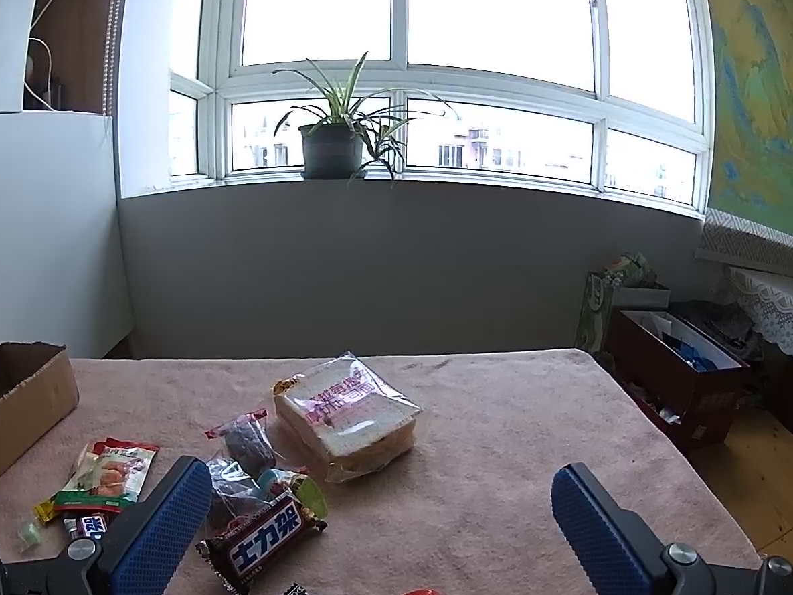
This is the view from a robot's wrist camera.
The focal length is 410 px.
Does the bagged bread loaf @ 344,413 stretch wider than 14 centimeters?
No.
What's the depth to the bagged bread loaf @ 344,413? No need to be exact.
About 32 centimeters from the camera.
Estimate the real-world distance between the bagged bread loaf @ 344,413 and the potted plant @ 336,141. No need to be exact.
That's roughly 66 centimeters.
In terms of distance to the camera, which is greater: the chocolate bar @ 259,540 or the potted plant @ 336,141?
That would be the potted plant.
